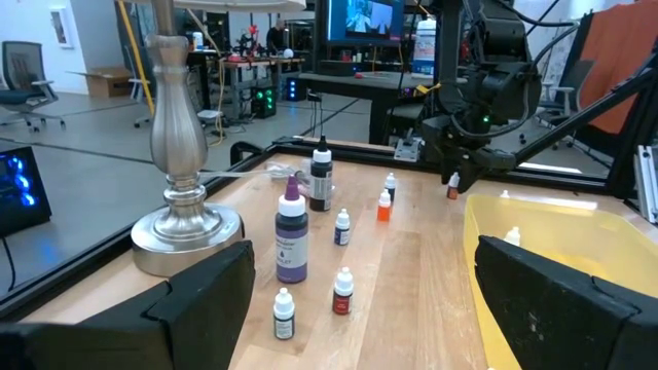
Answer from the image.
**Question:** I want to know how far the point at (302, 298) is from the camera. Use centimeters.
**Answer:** 34.1 centimeters

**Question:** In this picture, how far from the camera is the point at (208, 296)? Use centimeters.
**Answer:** 7.4 centimeters

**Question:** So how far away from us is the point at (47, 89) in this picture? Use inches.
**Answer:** 141.3 inches

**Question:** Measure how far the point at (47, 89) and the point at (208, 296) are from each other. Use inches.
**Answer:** 188.7 inches

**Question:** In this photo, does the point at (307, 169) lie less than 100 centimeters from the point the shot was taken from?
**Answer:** yes

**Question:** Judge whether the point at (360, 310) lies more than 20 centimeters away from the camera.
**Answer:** yes

